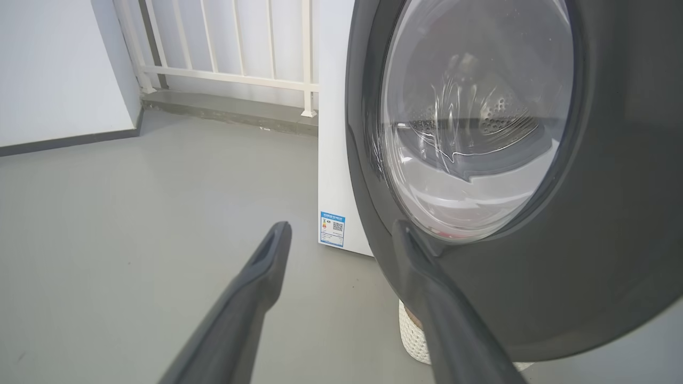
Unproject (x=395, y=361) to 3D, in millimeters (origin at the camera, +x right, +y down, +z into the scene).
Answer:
(102, 307, 496)

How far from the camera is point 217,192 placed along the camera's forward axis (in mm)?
832

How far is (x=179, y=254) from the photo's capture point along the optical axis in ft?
2.05

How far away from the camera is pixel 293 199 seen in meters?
0.85

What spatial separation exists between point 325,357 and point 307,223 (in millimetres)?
375

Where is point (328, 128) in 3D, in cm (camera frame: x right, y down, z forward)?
(-2.8, -15.9, 54.0)

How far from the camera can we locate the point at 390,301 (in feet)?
1.97

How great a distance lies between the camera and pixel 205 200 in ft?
2.60

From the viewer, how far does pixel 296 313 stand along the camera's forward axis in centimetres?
54.6

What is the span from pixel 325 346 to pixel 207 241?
1.338 feet

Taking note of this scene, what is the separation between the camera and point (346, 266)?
66.3 centimetres

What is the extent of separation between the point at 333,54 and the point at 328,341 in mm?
549

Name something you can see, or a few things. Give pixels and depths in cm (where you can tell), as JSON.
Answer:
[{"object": "small blue label", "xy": [331, 230], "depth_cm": 69.0}, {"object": "white wall", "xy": [53, 70]}, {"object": "white railing", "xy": [225, 77]}]

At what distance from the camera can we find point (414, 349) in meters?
0.50

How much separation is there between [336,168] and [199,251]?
405 millimetres
